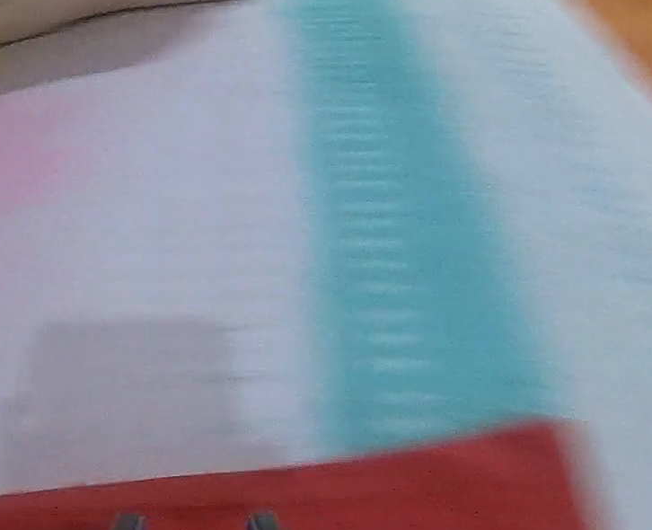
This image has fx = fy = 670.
Question: whats closer to the camera the spot at x=334, y=446 or the spot at x=556, y=158
Answer: The spot at x=334, y=446

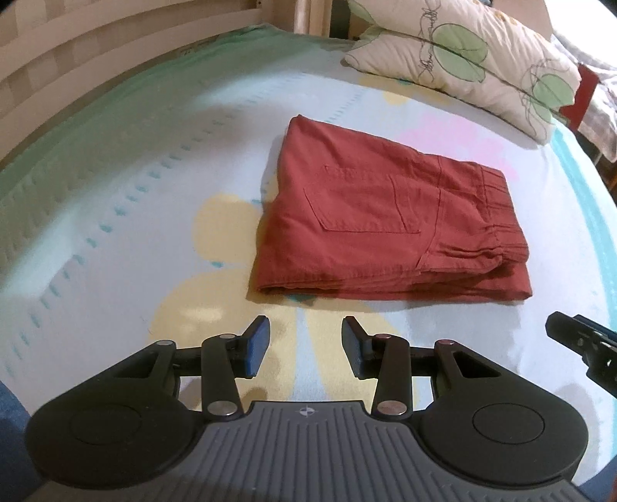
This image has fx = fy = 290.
Question: whats closer to the camera the spot at x=170, y=148 or the spot at x=254, y=101
Answer: The spot at x=170, y=148

